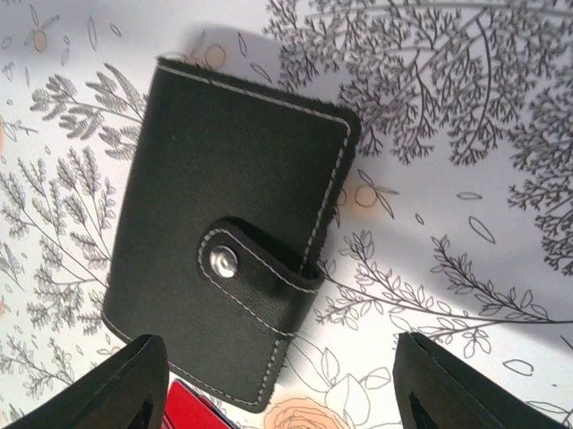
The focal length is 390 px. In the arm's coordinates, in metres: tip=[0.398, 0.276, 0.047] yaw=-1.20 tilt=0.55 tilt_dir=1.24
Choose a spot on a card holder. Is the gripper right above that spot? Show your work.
Card holder: pixel (245, 151)
Going straight down, the gripper lands at: (331, 310)
Gap right in the image ~ -0.021 m
Gap up in the image ~ 0.052 m
Image right, in the arm's axes = (cos(yaw), sin(yaw)) = (cos(-1.20), sin(-1.20)) = (0.362, -0.932)
Image up, in the arm's axes = (-sin(yaw), cos(yaw)) = (0.932, 0.362)
Move = gap right * image right + gap up * image up = -0.021 * (0.362, -0.932) + 0.052 * (0.932, 0.362) = (0.041, 0.038) m
New position = tip + move = (0.398, 0.276) + (0.041, 0.038) = (0.439, 0.314) m
Distance to move = sqrt(0.041**2 + 0.038**2) = 0.056 m
Lined up (within 0.02 m)? 0.056 >= 0.02, so no
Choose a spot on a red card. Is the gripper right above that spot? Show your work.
Red card: pixel (184, 399)
Going straight down, the gripper lands at: (331, 310)
Gap right in the image ~ -0.065 m
Gap up in the image ~ -0.048 m
Image right, in the arm's axes = (cos(yaw), sin(yaw)) = (cos(-1.20), sin(-1.20)) = (0.362, -0.932)
Image up, in the arm's axes = (-sin(yaw), cos(yaw)) = (0.932, 0.362)
Move = gap right * image right + gap up * image up = -0.065 * (0.362, -0.932) + (-0.048) * (0.932, 0.362) = (-0.068, 0.043) m
New position = tip + move = (0.398, 0.276) + (-0.068, 0.043) = (0.330, 0.319) m
Distance to move = sqrt((-0.068)**2 + 0.043**2) = 0.080 m
Lined up (within 0.02 m)? 0.080 >= 0.02, so no
